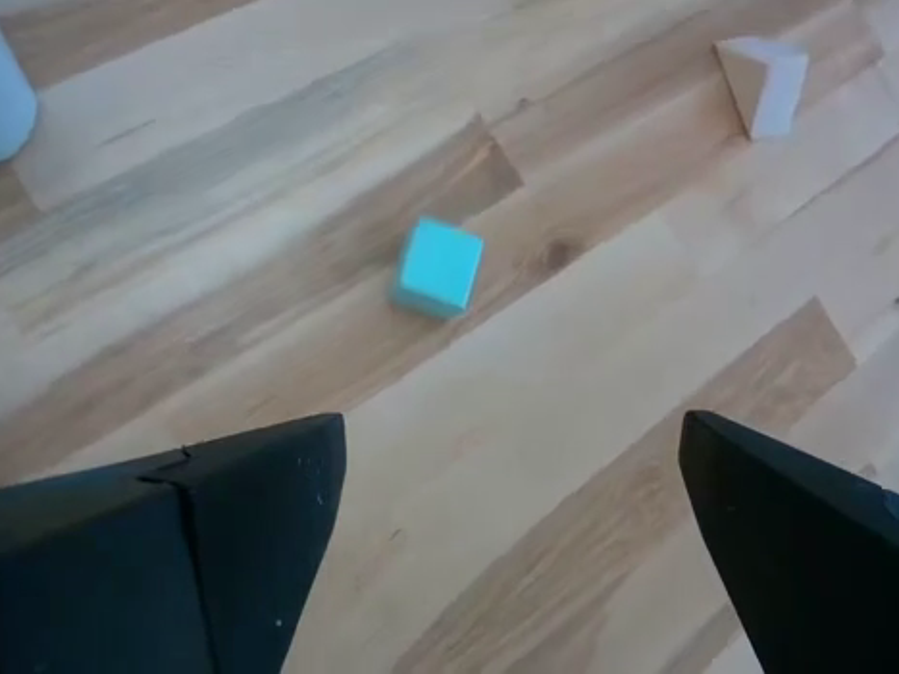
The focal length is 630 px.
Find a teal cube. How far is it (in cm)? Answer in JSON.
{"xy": [443, 251], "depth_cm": 25.3}
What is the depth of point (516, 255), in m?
0.295
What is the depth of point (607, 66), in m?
0.323
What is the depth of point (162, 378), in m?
0.246
